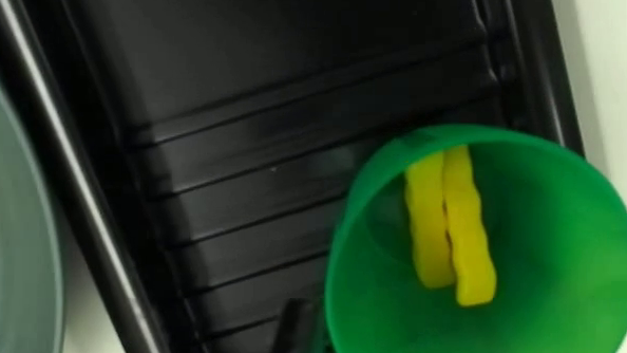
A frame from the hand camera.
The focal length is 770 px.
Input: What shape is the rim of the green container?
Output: The rim of the green container is round.
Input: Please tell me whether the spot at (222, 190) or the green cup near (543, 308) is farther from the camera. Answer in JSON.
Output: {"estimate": "spot at (222, 190)"}
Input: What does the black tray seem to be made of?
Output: The black tray seems to be made of shiny plastic.
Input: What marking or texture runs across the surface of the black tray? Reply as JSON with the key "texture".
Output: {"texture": "parallel ridges"}
